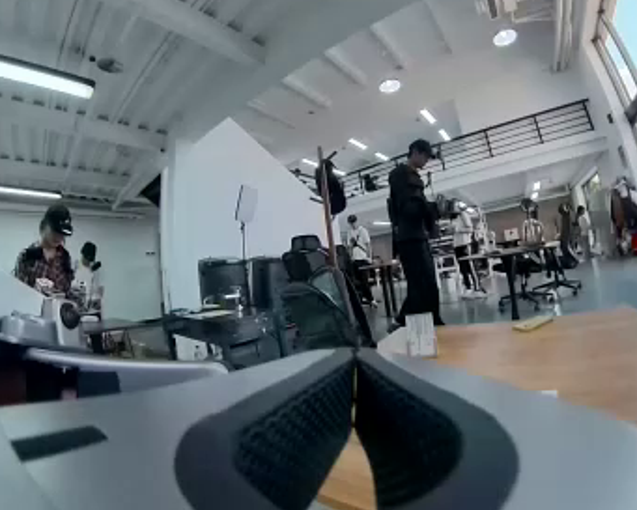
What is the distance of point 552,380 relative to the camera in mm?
502

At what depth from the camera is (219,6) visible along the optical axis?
1.51m

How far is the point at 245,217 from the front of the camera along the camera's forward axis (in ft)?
10.32

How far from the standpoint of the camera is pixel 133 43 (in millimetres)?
1714

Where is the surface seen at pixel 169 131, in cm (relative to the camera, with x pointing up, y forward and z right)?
(144.0, 308.0, -186.3)

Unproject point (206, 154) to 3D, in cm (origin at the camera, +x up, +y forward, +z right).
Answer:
(130.6, 353.5, -152.6)

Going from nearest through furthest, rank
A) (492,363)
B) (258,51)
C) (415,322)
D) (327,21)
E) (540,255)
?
(492,363) → (415,322) → (327,21) → (258,51) → (540,255)

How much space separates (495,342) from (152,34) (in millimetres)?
2872

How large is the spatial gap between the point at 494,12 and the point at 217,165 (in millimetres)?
5242

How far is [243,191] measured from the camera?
3.04 m

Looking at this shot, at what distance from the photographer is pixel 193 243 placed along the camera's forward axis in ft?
10.89

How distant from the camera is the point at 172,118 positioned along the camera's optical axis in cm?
286.2

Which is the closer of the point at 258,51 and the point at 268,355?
the point at 258,51

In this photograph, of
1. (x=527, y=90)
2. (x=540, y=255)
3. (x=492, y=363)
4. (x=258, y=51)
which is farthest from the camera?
(x=527, y=90)

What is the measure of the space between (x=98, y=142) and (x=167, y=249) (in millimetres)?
1702

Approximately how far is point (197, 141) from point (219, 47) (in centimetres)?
151.2

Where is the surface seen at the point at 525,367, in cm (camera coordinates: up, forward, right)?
(-31.1, 60.8, 52.5)

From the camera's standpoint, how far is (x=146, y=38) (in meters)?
1.69

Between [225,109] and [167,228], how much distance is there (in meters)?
1.58

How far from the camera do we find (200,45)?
6.067 ft

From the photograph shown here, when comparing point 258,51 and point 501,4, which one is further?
point 501,4

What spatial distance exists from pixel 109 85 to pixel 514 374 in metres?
3.49

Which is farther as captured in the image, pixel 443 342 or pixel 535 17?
pixel 535 17
